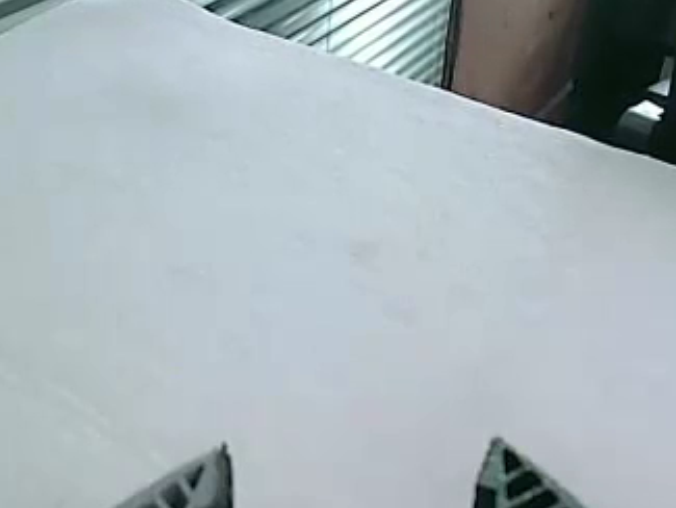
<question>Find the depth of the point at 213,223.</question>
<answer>42.9 cm</answer>
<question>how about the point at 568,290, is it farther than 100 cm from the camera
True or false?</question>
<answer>False</answer>
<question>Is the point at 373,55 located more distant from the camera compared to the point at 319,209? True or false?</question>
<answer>True</answer>
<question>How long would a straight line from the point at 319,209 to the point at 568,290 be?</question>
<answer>11.9 cm</answer>
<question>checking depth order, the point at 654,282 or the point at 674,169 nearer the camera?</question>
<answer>The point at 654,282</answer>
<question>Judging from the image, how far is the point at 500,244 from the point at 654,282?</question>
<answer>6.7 cm</answer>
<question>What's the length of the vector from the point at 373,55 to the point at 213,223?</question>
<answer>61.8 cm</answer>
